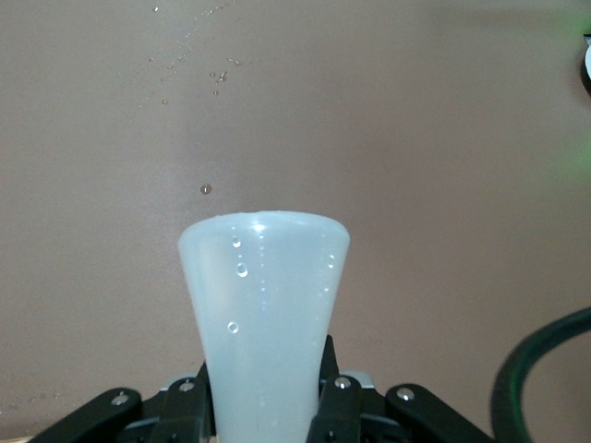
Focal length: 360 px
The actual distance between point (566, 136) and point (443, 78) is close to 18 centimetres.
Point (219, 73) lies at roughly 42 centimetres from the camera.
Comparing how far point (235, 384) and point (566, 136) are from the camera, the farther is point (566, 136).
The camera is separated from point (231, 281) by 13 centimetres.
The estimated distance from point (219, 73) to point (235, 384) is 39 centimetres.
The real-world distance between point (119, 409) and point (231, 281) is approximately 5 centimetres.
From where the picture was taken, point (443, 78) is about 47 centimetres away.
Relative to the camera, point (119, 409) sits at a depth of 10 centimetres.
